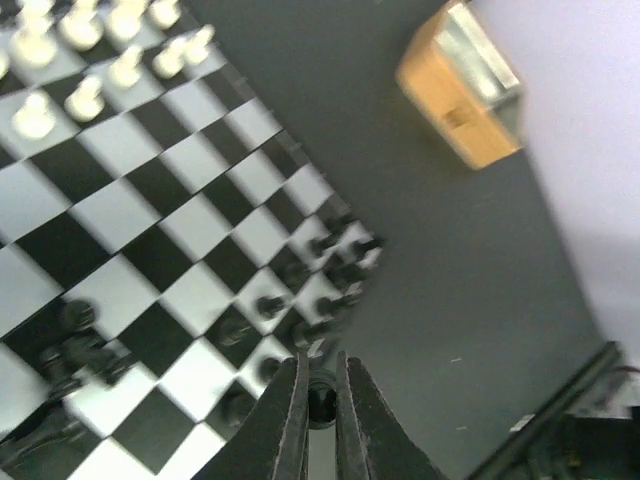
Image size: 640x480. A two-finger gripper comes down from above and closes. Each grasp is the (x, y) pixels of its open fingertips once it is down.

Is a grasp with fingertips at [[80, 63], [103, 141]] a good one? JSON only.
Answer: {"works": true}

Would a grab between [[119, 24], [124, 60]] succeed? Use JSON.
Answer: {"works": false, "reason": "misses"}

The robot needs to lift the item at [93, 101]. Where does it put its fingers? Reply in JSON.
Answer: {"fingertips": [[75, 77], [92, 126]]}

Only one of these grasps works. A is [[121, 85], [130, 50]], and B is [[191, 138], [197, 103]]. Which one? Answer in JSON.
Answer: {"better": "A", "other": "misses"}

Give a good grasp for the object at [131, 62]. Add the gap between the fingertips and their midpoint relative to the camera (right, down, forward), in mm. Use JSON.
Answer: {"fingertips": [[105, 57], [142, 80]], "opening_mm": 22, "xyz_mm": [-120, -106, 237]}

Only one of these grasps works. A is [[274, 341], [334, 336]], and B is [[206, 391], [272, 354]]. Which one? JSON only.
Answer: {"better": "A", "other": "misses"}

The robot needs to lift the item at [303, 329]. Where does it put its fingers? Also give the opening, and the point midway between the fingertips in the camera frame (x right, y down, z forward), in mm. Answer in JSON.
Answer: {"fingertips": [[292, 305], [318, 367]], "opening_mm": 44, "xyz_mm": [-10, 61, 256]}

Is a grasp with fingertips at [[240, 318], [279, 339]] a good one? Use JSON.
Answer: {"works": false, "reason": "misses"}

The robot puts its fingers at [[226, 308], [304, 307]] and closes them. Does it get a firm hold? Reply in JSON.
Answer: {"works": false, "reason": "blocked"}

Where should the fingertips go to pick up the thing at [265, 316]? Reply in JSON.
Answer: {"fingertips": [[248, 297], [286, 317]]}

